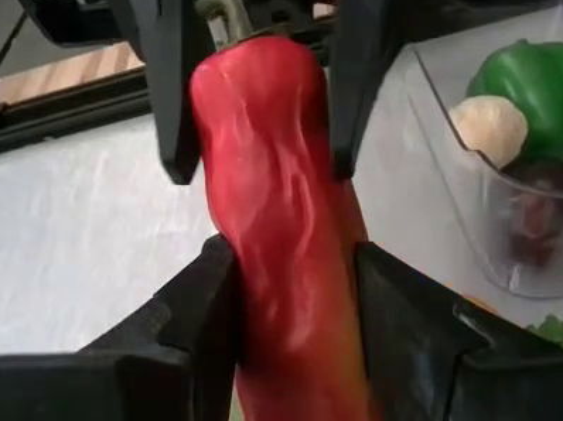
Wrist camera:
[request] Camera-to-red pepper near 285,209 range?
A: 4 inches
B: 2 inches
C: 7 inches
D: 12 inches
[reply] A: 4 inches
